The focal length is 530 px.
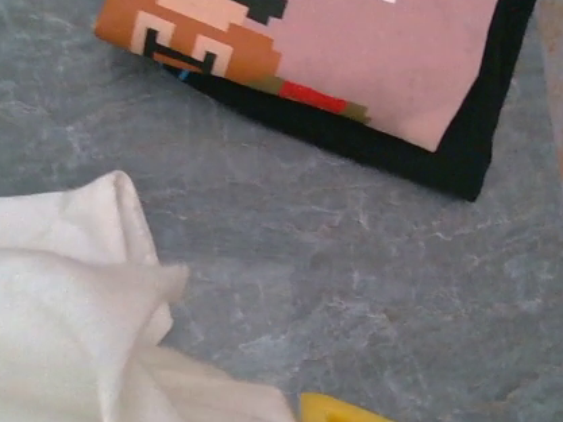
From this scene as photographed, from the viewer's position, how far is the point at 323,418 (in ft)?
0.26

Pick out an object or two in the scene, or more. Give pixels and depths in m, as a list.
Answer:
- folded black t-shirt (466, 140): 0.368 m

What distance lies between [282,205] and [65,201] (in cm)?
12.9

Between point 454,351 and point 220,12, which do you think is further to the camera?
point 454,351

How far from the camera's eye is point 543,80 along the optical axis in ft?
1.42

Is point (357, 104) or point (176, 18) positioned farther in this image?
point (357, 104)

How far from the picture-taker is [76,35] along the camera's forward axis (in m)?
0.34

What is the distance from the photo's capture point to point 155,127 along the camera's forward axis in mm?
335

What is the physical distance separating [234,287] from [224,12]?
0.16 meters

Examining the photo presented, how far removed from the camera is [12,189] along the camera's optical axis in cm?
30.1

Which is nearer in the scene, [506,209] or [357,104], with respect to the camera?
[357,104]

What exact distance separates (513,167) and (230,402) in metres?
0.37

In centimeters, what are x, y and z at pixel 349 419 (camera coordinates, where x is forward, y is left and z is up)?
(7.9, -1.0, -3.2)

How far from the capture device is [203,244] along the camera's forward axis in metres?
0.32

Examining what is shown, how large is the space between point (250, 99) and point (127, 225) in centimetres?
11.6

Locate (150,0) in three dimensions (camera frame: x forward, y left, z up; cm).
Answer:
(29.6, 7.3, 11.7)

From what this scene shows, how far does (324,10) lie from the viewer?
317 millimetres

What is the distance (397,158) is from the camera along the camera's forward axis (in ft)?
1.18
